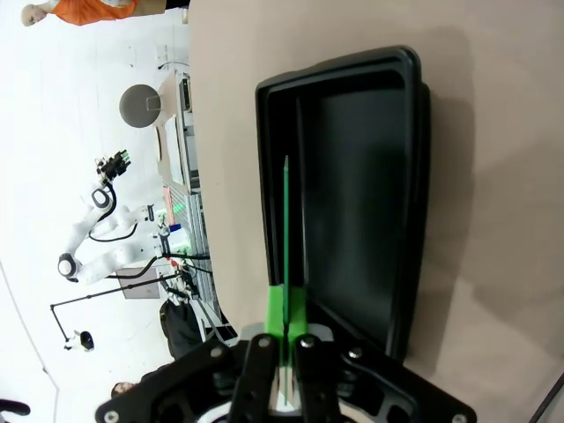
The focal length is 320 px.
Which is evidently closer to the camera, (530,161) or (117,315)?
(530,161)

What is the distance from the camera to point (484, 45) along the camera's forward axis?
9.5 centimetres

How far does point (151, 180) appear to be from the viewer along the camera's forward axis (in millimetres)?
2720

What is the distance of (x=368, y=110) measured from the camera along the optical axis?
16.5cm

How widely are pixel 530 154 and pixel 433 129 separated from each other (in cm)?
5.0

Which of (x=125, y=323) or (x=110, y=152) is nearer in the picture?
(x=110, y=152)

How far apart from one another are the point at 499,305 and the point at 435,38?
0.409 feet

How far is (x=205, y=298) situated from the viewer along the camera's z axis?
165.5 centimetres

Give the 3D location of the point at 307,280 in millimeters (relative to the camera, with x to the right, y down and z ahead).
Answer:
(22, 52, 267)

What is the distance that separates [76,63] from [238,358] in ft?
10.655

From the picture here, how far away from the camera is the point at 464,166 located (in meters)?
0.122

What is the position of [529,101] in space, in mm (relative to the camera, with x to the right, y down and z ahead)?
(93, -45, 86)

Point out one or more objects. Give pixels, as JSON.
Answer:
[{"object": "green BCB", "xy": [286, 225]}]

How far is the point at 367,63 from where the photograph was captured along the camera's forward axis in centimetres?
12.3

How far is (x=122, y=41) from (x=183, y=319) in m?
2.578

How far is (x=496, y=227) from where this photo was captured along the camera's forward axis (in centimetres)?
11.2

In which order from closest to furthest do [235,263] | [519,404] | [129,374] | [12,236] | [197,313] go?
[519,404] → [235,263] → [197,313] → [12,236] → [129,374]

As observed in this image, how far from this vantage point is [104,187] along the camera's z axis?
4.702ft
